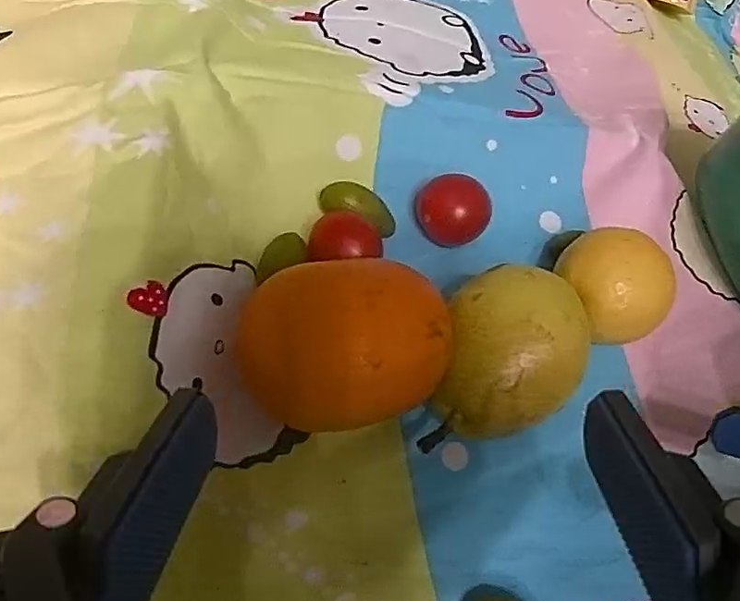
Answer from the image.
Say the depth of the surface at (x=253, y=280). Around 20.2 centimetres.
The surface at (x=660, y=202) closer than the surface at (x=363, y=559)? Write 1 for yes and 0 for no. 0
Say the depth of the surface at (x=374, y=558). Around 17.0 centimetres.
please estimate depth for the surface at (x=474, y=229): Around 24.0 centimetres.
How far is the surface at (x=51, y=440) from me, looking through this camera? Around 13.6 centimetres.
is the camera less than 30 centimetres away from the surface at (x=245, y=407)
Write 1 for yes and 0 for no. 1
